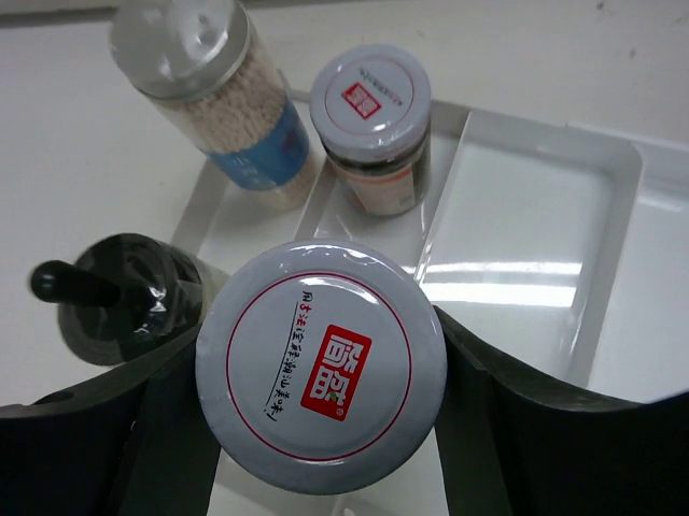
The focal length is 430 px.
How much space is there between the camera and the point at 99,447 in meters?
0.064

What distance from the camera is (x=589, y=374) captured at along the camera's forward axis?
23.3 centimetres

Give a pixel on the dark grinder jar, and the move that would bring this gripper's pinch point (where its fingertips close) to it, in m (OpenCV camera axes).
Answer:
(118,312), offset (-0.095, 0.003, 0.038)

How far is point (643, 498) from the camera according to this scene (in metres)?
0.043

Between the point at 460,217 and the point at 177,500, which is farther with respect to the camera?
the point at 460,217

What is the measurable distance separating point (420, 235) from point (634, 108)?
0.169 m

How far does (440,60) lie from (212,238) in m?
0.217

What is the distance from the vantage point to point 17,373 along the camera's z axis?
1.039 feet

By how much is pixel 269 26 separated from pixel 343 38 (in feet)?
0.224

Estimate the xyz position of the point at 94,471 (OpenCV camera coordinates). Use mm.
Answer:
(-38, 31, 63)

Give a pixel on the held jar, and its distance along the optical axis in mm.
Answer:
(321, 382), 96 mm

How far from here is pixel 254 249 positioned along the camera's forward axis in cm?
30.4

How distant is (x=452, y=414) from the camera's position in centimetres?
10.5

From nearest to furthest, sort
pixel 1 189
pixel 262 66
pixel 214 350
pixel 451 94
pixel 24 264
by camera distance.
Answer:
1. pixel 214 350
2. pixel 262 66
3. pixel 451 94
4. pixel 24 264
5. pixel 1 189

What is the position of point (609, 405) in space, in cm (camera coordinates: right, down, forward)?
(3.9, 2.1, 6.2)

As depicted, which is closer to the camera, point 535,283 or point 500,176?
point 535,283

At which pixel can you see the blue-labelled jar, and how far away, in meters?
(215, 97), 0.181 meters

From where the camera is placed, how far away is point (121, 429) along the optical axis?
70mm

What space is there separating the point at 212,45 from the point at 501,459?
0.174m

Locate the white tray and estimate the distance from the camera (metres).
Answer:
(517, 215), 0.277 metres

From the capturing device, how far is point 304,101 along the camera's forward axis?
323 millimetres
